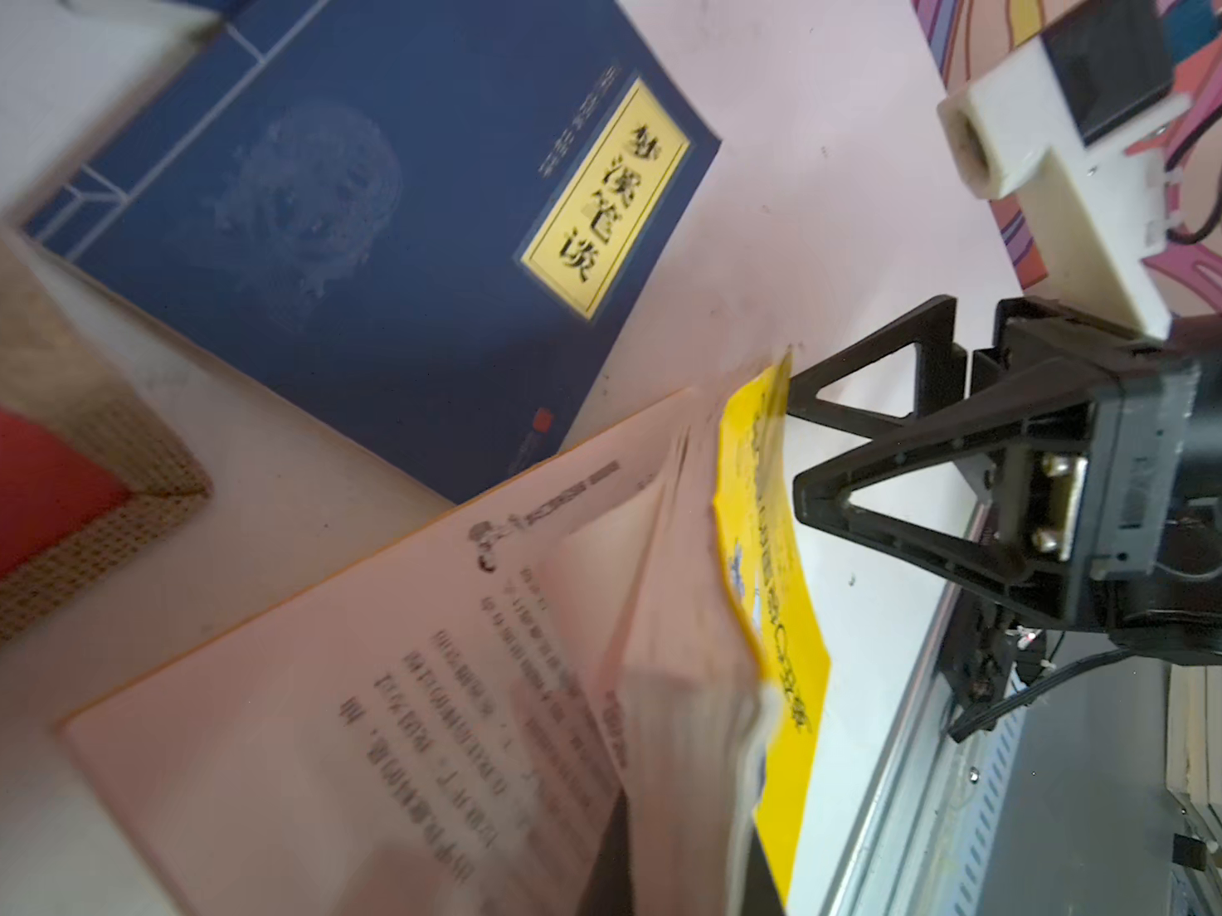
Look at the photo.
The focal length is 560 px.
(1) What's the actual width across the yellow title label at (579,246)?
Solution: around 3.1 centimetres
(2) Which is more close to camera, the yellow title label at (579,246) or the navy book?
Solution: the navy book
